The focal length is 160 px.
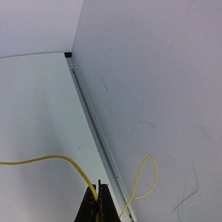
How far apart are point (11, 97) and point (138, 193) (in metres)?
0.459

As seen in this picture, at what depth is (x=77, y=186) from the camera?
357 millimetres

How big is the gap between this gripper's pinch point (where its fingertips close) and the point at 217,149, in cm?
18.3

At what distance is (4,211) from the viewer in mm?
256

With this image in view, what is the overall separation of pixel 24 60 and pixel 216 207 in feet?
2.285

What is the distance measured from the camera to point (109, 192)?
0.263ft

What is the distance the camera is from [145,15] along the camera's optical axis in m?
0.256

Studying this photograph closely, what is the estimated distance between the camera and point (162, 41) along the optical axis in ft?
0.788

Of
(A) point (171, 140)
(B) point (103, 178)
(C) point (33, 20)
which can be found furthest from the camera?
(C) point (33, 20)

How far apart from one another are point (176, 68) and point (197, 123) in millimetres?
90

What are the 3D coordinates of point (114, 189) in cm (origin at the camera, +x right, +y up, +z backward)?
(1.1, -20.7, -38.6)

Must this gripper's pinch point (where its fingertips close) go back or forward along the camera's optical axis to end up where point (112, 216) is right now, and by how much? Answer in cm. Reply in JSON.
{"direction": "back", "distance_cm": 3.3}

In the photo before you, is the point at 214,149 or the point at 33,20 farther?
the point at 33,20

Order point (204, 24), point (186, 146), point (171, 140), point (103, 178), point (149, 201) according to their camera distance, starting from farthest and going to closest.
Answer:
point (103, 178), point (149, 201), point (171, 140), point (186, 146), point (204, 24)

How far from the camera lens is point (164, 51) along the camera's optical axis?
0.243 metres

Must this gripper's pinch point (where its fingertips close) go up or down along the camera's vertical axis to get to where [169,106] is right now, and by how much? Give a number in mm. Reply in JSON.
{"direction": "up", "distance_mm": 60}

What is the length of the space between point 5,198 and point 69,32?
1.957 feet

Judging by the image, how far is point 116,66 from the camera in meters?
0.372

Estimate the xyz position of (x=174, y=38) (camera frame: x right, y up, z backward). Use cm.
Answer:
(10.0, 11.3, -21.9)

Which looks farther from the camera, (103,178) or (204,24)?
(103,178)

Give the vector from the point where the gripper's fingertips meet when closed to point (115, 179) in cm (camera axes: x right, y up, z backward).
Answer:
(2.4, -13.5, -31.9)

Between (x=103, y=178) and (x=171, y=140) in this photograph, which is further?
(x=103, y=178)

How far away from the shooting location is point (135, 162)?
0.364 metres

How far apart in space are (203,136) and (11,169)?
409 mm

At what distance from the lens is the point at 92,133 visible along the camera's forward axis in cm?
45.9

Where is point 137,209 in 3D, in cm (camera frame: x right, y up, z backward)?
(7.6, -26.4, -37.0)

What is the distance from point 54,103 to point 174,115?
1.165 feet
